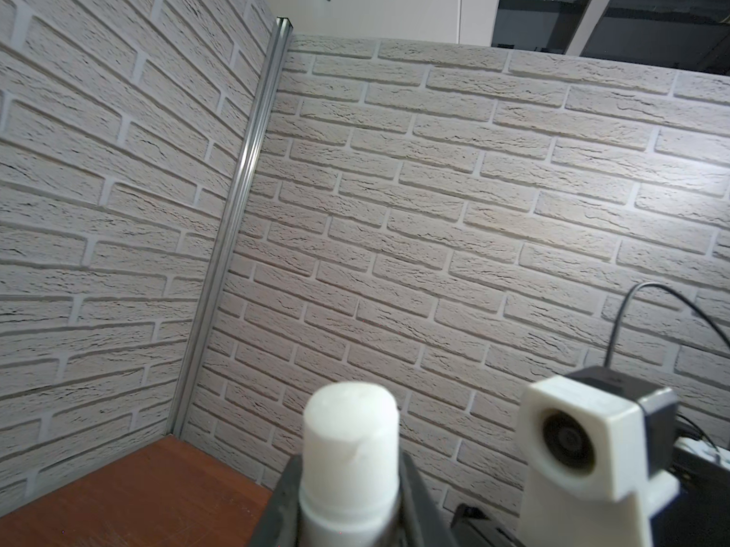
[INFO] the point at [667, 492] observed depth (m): 0.121
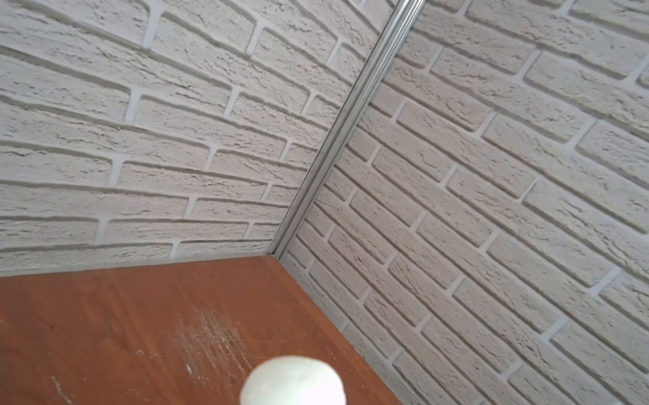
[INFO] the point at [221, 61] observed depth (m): 0.509
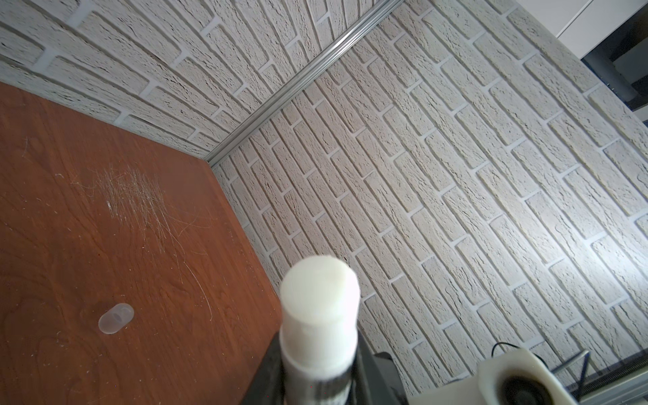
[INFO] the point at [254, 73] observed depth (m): 0.621
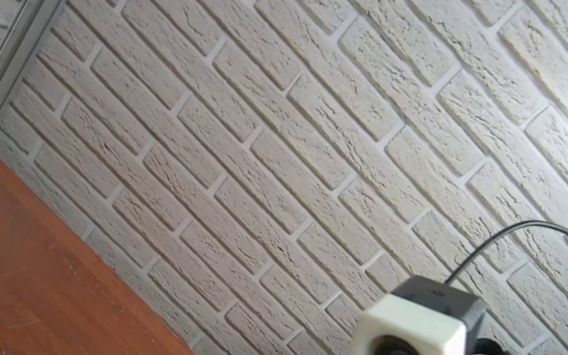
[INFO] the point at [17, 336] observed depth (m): 0.416
